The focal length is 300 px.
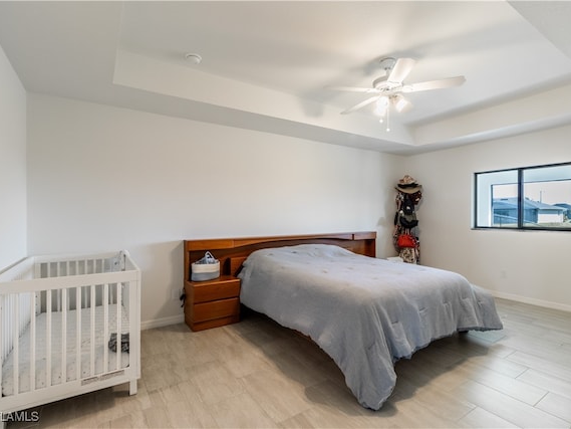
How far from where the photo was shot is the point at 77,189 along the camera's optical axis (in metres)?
2.93

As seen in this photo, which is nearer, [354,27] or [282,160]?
[354,27]

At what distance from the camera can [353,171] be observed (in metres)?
4.95

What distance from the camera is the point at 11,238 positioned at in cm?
226

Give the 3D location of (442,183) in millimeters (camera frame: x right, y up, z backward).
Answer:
(2660, 526, -5009)

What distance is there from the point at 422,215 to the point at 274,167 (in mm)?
2966

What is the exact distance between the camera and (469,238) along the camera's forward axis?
15.3 feet

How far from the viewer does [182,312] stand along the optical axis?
3451 millimetres

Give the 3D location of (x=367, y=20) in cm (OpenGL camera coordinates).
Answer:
(59, 138, -212)

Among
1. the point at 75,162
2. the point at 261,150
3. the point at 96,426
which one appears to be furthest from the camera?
the point at 261,150

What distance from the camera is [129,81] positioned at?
2632 millimetres

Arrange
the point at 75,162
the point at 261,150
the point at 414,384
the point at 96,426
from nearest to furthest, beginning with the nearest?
the point at 96,426, the point at 414,384, the point at 75,162, the point at 261,150

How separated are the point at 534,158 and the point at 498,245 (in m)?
1.30

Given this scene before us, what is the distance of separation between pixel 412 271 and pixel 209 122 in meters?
2.79

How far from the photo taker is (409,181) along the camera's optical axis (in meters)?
5.28

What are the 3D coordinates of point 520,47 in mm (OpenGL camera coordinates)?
(1947, 1379, -2433)

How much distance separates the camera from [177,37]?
239cm

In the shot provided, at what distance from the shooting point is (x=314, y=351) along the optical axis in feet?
8.74

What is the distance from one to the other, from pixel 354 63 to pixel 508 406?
2854mm

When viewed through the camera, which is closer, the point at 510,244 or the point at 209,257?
the point at 209,257

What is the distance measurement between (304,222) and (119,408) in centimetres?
303

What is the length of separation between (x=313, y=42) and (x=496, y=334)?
331 centimetres

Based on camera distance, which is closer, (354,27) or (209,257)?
(354,27)
